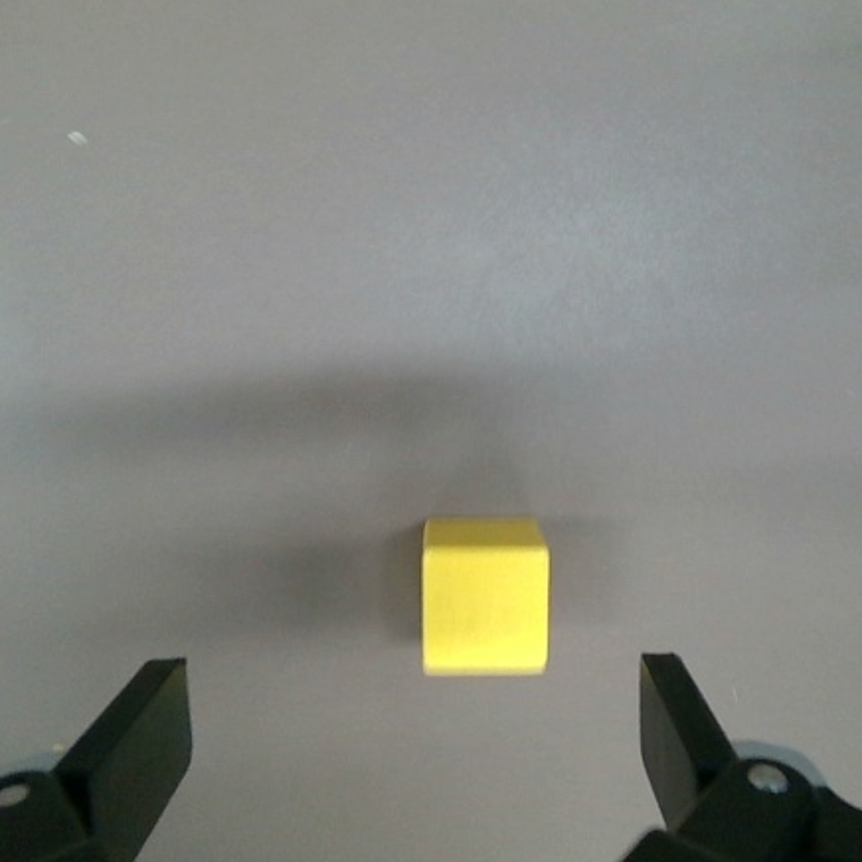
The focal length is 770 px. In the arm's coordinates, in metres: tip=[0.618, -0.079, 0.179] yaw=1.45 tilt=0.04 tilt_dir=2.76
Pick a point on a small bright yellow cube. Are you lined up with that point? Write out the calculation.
Small bright yellow cube: at (485, 564)
Going straight down, the gripper lands at: (433, 492)
Offset right in the image ≈ 0.021 m
Offset up in the image ≈ -0.019 m
Image right, in the arm's axes = (cos(yaw), sin(yaw)) = (cos(1.45), sin(1.45)) = (0.121, 0.993)
Image up, in the arm's axes = (-sin(yaw), cos(yaw)) = (-0.993, 0.121)
Move = offset right × image right + offset up × image up = 0.021 × (0.121, 0.993) + (-0.019) × (-0.993, 0.121) = (0.021, 0.019) m
Target = tip + move = (0.618, -0.079) + (0.021, 0.019) = (0.639, -0.060) m
Distance to move = √(0.021² + 0.019²) = 0.028 m
Lined up (within 0.02 m)? 0.028 ≥ 0.02, so no
